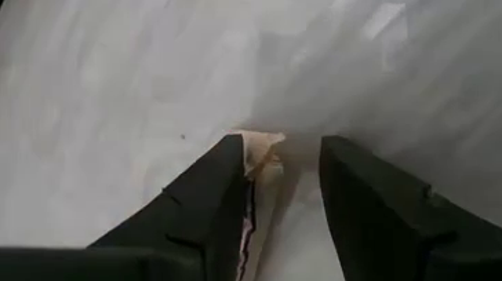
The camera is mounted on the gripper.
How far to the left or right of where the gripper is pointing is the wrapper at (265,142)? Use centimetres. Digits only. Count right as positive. -0.5
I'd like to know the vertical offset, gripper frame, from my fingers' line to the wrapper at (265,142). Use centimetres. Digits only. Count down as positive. -0.5
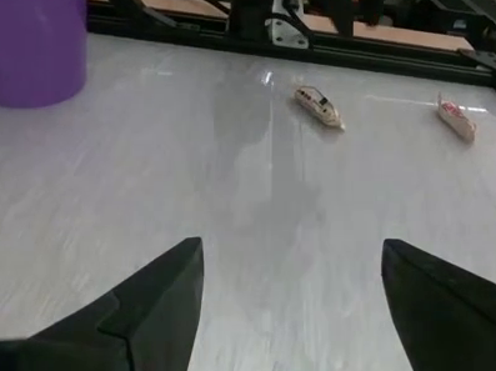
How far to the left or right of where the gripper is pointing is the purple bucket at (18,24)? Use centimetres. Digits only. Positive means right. -20.8
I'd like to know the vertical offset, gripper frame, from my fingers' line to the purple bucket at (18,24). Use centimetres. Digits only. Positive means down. -6.5
